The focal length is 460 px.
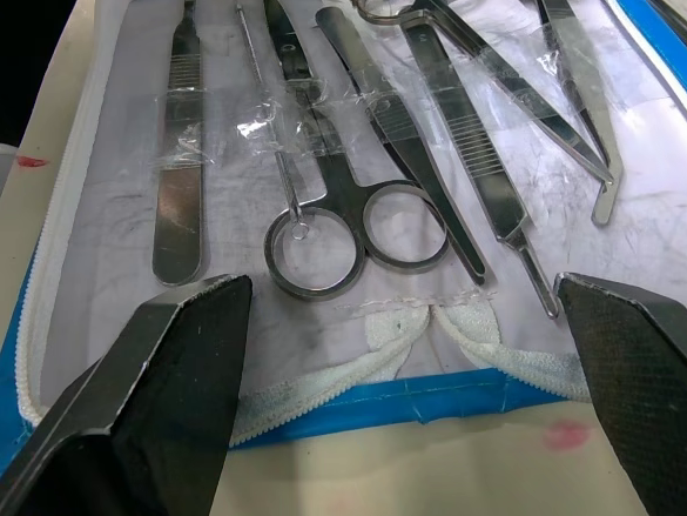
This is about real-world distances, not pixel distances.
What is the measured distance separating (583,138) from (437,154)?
40 mm

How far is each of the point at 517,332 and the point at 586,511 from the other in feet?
0.11

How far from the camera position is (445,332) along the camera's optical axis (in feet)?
0.31

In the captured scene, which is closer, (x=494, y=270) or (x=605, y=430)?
(x=605, y=430)

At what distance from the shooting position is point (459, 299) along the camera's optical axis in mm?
97

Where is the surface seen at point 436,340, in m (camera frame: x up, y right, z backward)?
(-0.017, 0.019, -0.093)

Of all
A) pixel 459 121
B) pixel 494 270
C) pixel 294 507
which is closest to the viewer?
pixel 294 507

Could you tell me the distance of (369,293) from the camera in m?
0.10

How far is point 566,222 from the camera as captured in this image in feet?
0.36

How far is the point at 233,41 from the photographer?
6.02 inches

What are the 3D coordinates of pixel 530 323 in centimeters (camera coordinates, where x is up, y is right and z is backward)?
(-1.4, 3.9, -9.5)

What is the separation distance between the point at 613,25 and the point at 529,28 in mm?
30

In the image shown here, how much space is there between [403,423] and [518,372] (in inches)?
0.98

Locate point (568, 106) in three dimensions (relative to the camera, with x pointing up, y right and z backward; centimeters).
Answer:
(4.4, 6.5, -13.1)

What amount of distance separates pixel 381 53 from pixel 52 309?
120 mm

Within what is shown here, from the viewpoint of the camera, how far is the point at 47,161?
0.402 ft

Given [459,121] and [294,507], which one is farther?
[459,121]

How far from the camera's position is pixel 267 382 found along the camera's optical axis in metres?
0.09

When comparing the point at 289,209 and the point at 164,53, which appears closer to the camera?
the point at 289,209

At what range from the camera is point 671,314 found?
67 mm

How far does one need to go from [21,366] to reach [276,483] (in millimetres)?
53

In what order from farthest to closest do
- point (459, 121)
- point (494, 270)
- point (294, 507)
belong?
point (459, 121)
point (494, 270)
point (294, 507)

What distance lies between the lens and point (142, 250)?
0.348 ft
